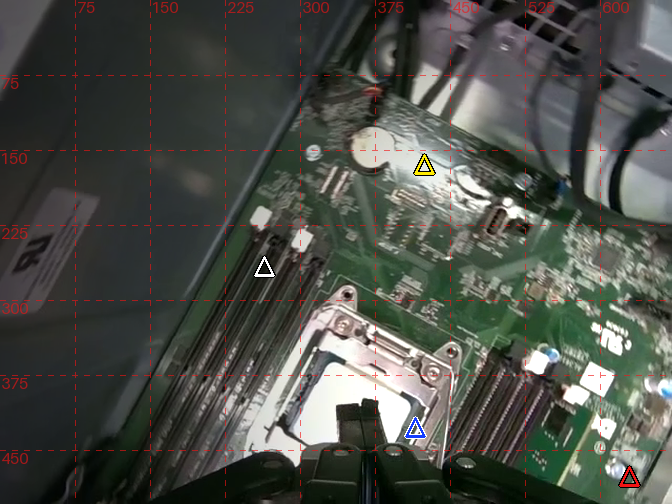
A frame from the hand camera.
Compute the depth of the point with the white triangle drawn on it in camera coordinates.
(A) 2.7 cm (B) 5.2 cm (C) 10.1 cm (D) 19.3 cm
(D) 19.3 cm

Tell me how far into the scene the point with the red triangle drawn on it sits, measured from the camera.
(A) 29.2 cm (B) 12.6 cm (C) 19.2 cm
(C) 19.2 cm

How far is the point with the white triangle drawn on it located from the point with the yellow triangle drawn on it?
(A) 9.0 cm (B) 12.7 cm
(A) 9.0 cm

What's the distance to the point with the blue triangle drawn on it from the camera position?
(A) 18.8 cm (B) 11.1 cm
(A) 18.8 cm

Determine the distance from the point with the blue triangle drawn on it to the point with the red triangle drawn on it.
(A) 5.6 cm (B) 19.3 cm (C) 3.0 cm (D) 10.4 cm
(D) 10.4 cm

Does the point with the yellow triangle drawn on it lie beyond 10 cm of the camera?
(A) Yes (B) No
(A) Yes

